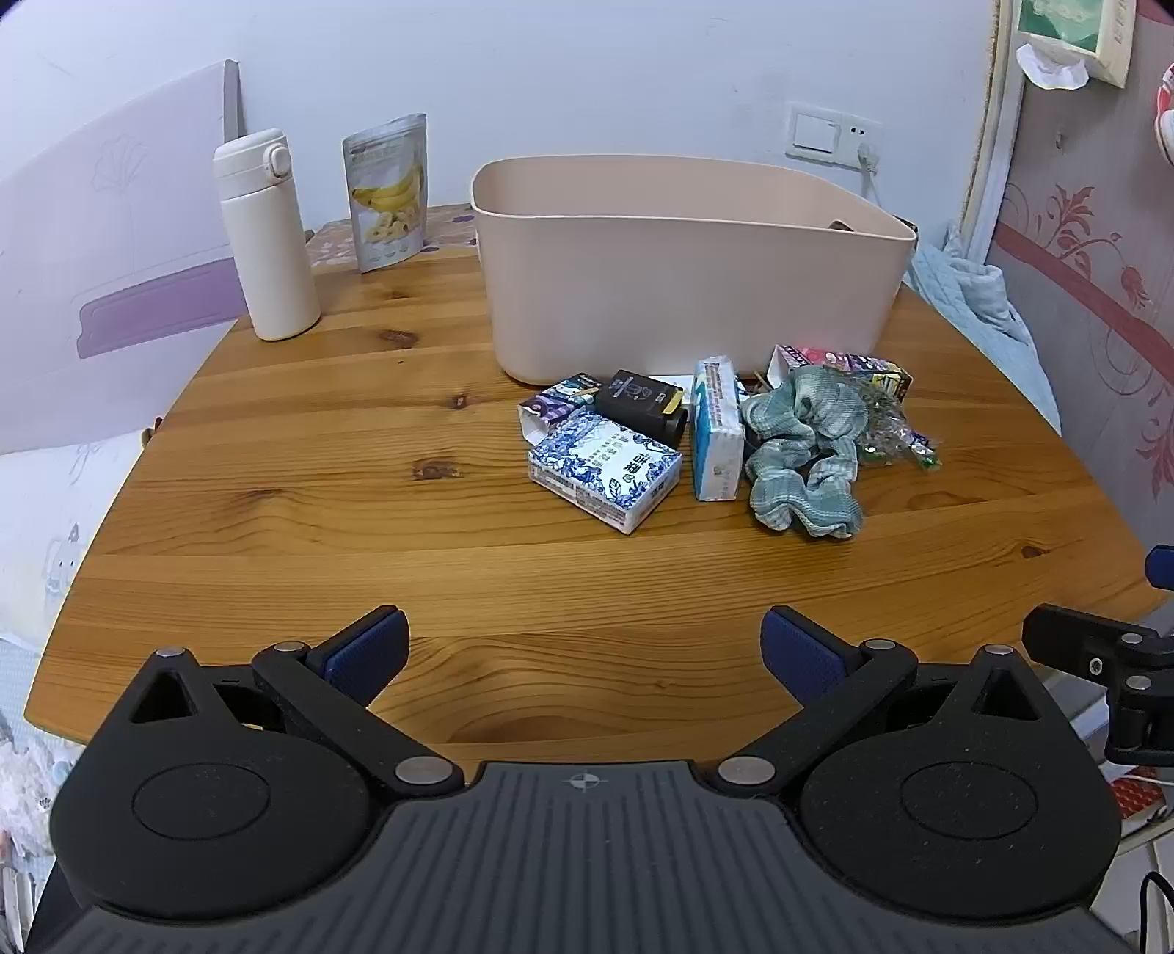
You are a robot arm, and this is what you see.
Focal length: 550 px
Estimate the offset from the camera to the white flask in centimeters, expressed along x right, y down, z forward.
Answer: -25.4, -23.8, 30.7
